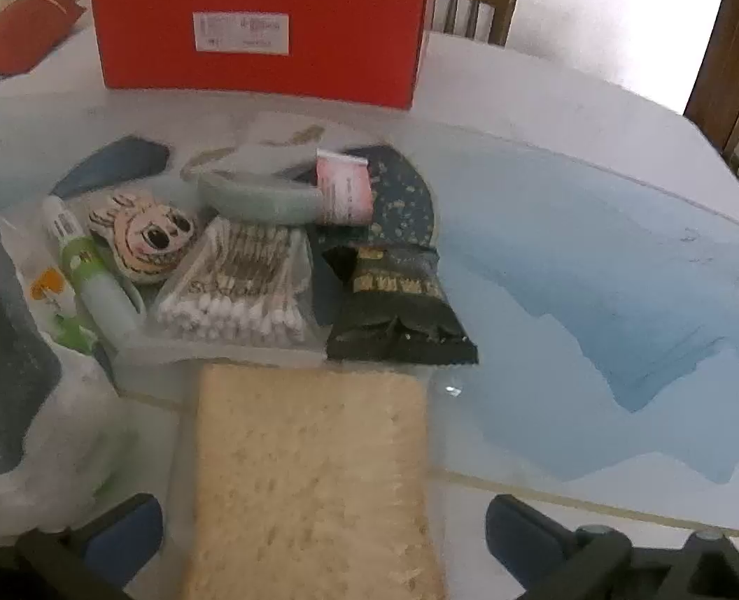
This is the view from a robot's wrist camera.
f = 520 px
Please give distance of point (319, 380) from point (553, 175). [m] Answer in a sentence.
The distance from point (319, 380) to point (553, 175) is 0.265 m.

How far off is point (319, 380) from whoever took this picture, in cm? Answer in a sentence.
The range from the camera to point (319, 380) is 17.2 cm.

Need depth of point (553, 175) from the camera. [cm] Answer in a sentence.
Relative to the camera, point (553, 175) sits at a depth of 35.5 cm.

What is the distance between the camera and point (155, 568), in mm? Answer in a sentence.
From where the picture was taken, point (155, 568) is about 143 mm away.

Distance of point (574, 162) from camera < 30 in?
yes

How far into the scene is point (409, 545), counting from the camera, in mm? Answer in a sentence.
Point (409, 545) has a depth from the camera of 134 mm.

